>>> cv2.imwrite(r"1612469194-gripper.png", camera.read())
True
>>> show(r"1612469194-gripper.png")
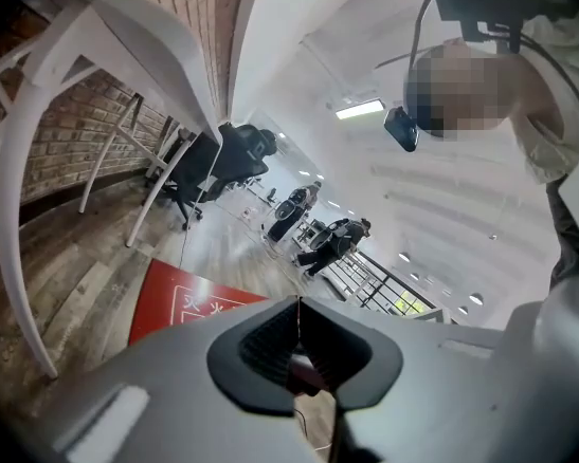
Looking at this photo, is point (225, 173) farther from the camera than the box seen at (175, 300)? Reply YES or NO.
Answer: YES
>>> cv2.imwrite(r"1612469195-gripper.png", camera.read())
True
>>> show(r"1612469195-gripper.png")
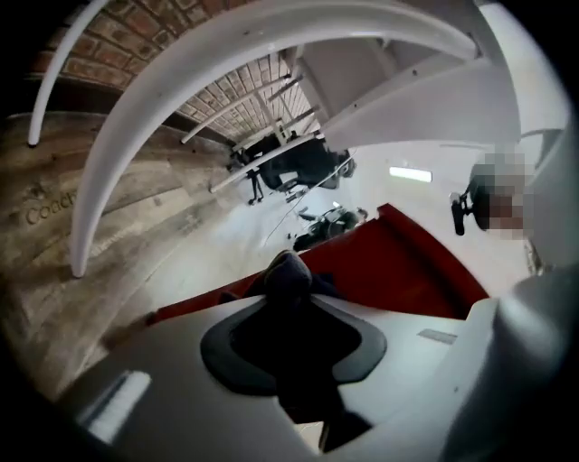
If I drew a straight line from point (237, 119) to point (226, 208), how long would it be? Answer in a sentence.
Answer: The distance is about 33.0 inches.
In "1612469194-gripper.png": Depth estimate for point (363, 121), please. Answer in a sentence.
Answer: I'd estimate 113.0 inches.
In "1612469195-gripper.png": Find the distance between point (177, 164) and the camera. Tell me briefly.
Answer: Maybe 20.7 inches.
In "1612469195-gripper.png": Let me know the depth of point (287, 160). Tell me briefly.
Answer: About 44.9 inches.
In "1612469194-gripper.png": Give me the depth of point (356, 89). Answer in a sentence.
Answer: That's 74.6 inches.
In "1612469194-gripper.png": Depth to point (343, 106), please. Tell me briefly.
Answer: Estimated at 99.9 inches.
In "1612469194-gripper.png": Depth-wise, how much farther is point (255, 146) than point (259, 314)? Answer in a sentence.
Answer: That's about 35.9 inches.
